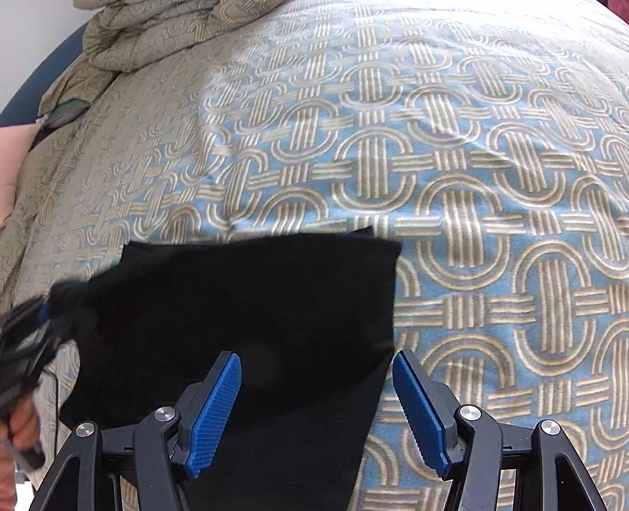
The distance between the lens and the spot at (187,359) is 191 mm.
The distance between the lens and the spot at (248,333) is 182 mm.
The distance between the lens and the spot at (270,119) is 282 mm.
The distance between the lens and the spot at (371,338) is 159 mm.
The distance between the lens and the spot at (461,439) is 64 mm.
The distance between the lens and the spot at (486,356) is 138 mm.
